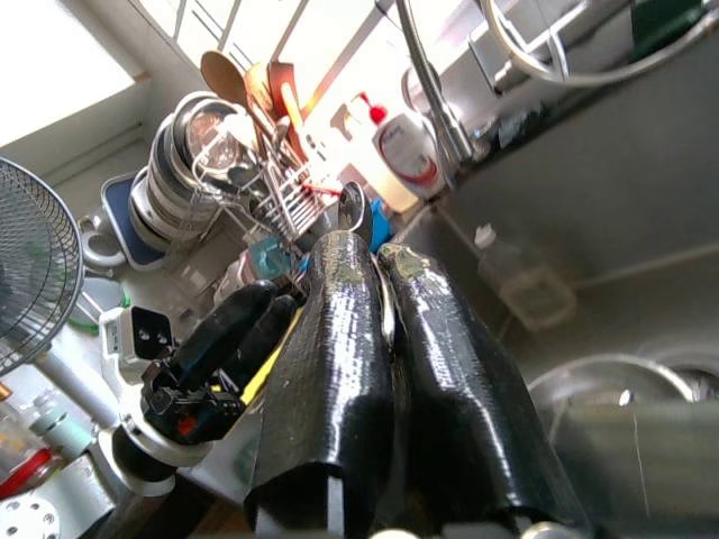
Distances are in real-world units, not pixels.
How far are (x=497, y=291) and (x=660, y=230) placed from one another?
21.3 centimetres

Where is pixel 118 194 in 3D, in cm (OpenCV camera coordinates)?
(-57.2, -16.5, 106.6)

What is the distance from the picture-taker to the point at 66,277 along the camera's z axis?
2.016 feet

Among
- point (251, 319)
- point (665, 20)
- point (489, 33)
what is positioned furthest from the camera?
point (489, 33)

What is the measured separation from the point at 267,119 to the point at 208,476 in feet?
1.870

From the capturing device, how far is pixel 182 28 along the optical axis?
0.923m

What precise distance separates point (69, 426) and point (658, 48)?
0.971 m

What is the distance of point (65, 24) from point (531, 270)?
1.146 meters

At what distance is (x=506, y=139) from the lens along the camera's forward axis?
0.558m

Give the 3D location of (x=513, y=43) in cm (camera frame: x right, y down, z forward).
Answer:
(17.3, -24.4, 49.1)

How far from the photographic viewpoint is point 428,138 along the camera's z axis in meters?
0.647

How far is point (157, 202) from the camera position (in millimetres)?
938

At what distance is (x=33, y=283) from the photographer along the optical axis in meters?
0.598

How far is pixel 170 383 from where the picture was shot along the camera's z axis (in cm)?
26.8

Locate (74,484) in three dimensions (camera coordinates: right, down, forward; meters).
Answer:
(-0.176, 0.137, 0.275)

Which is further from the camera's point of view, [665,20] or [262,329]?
[665,20]

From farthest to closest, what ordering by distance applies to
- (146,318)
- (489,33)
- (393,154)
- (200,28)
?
(200,28)
(393,154)
(489,33)
(146,318)

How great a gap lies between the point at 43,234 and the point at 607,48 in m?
0.715

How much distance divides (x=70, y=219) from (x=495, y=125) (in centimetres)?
57.4

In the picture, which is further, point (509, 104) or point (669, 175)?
point (509, 104)

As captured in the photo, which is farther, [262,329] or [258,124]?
[258,124]

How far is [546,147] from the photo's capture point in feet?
1.727

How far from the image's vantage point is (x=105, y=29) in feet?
3.478
